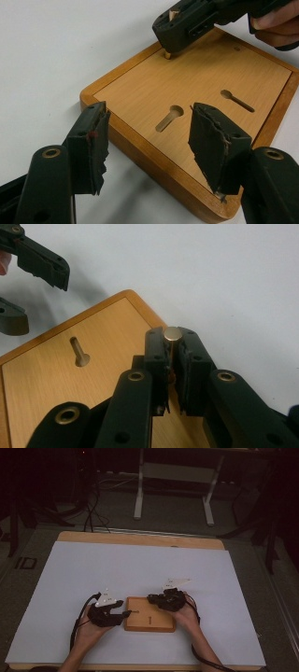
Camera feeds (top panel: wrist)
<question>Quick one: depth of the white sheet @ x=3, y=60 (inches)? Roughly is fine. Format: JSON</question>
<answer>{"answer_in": 7}</answer>
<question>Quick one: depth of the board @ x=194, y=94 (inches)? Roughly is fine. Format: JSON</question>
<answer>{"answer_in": 6}</answer>
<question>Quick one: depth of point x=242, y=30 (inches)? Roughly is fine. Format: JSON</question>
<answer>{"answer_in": 11}</answer>
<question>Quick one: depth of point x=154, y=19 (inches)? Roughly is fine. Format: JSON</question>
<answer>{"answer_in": 10}</answer>
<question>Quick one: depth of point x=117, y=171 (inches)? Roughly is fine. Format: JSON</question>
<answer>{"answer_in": 5}</answer>
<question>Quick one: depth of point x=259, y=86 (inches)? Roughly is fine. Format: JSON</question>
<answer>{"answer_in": 7}</answer>
